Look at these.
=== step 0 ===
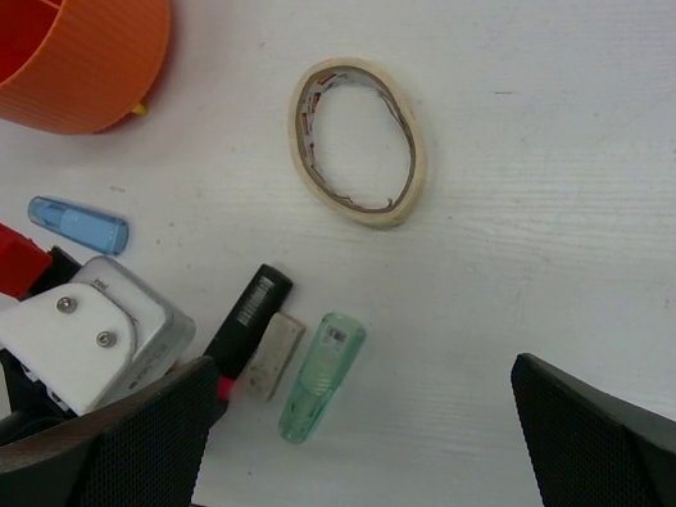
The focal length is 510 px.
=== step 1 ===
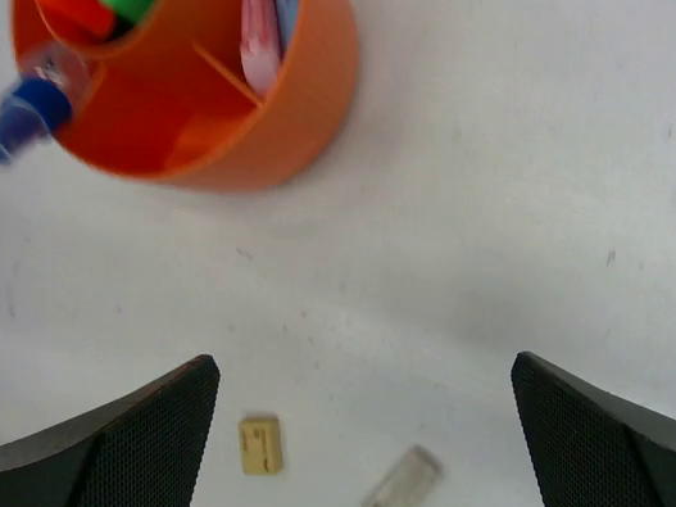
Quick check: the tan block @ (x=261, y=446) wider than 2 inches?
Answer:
no
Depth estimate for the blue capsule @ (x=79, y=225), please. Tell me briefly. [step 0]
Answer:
13.7 inches.
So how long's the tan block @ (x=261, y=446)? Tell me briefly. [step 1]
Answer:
Roughly 1.4 inches.
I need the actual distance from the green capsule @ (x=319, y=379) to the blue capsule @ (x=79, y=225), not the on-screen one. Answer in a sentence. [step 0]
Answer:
It's about 8.0 inches.
